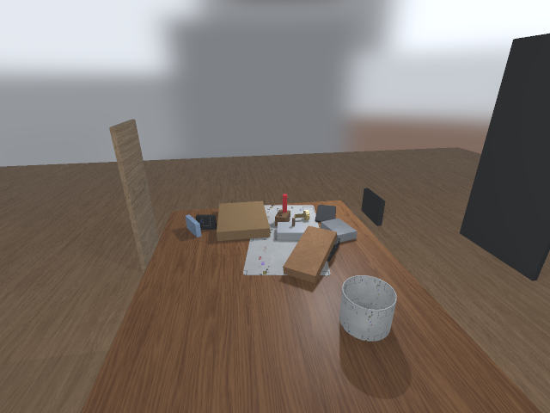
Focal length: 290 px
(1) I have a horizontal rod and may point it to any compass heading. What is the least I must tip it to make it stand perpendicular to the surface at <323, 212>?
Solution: about 90 deg
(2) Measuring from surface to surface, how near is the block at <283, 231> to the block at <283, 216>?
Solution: about 0.4 inches
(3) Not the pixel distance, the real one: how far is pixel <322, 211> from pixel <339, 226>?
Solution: about 7.0 inches
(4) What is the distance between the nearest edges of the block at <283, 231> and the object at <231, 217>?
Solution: about 0.9 inches
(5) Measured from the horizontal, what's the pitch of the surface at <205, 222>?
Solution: about 90 deg
